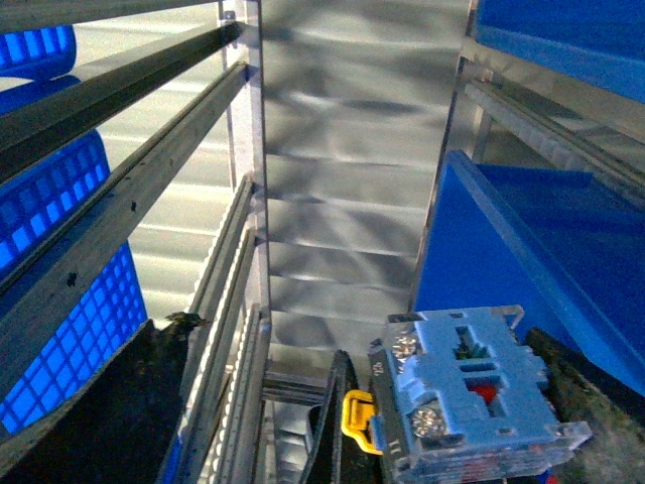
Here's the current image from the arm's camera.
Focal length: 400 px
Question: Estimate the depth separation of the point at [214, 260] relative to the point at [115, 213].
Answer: 43.5 cm

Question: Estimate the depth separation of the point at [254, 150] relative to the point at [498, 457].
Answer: 98.4 cm

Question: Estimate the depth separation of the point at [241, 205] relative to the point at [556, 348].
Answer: 93.0 cm

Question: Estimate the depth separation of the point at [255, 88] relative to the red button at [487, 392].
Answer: 88.5 cm

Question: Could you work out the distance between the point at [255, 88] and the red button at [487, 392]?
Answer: 99.8 cm

